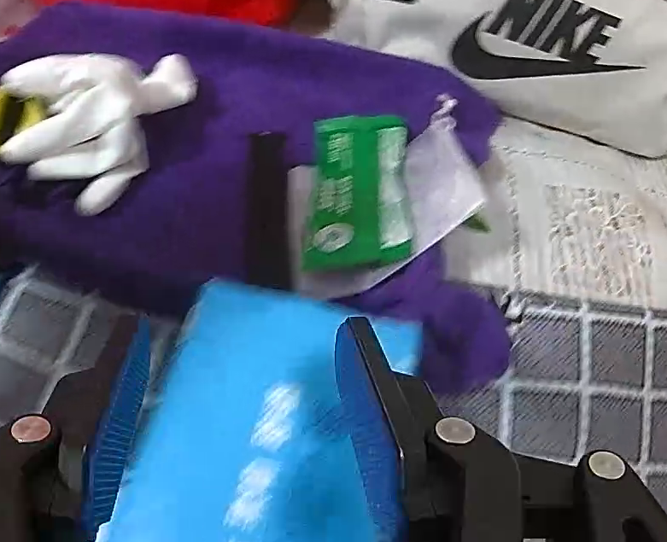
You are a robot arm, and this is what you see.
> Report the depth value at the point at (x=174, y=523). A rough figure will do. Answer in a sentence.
It's roughly 150 mm from the lens.
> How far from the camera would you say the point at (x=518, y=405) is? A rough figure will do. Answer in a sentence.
The camera is 239 mm from the point at (x=518, y=405).
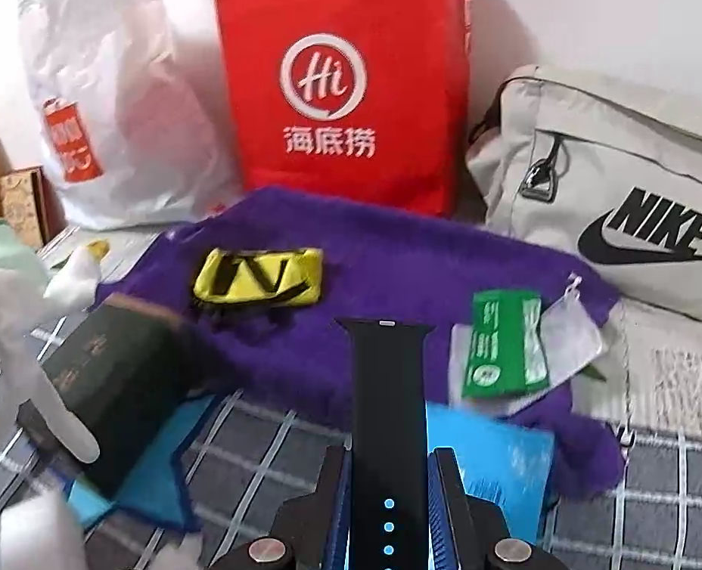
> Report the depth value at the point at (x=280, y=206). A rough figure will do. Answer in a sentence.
It's roughly 470 mm from the lens.
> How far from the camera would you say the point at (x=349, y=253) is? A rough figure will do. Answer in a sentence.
The camera is 430 mm from the point at (x=349, y=253).
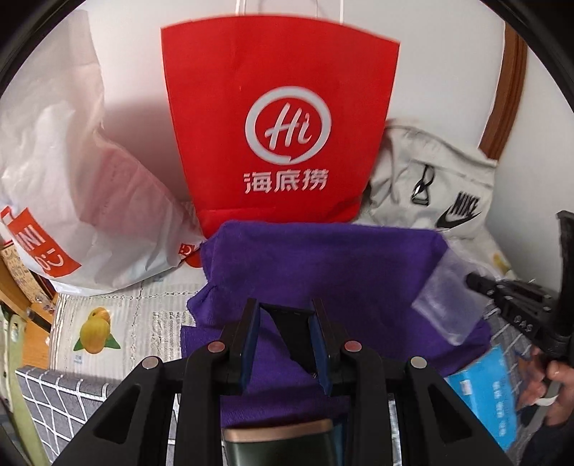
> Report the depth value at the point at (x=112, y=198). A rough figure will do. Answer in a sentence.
It's roughly 152 mm from the lens.
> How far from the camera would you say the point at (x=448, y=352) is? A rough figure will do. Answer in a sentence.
The camera is 194 mm from the point at (x=448, y=352).
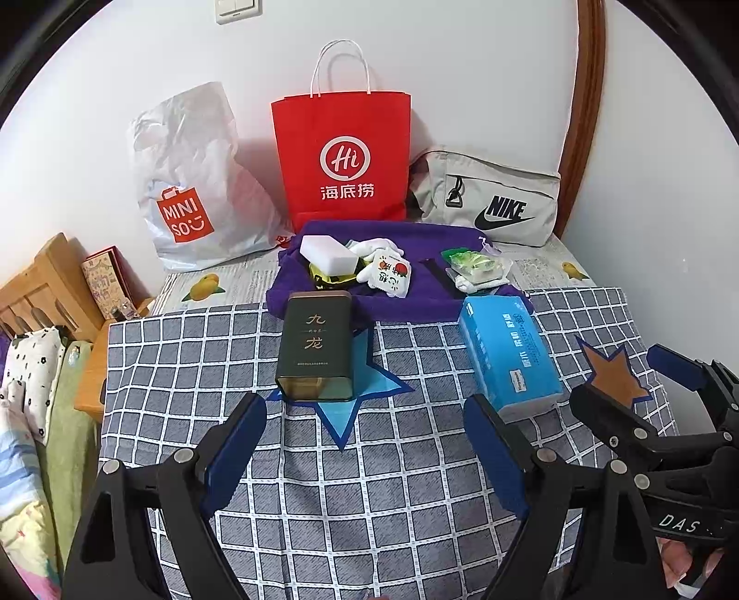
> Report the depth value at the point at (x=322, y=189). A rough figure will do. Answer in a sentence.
It's roughly 470 mm from the lens.
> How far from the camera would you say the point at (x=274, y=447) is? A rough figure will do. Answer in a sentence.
The camera is 270 mm from the point at (x=274, y=447).
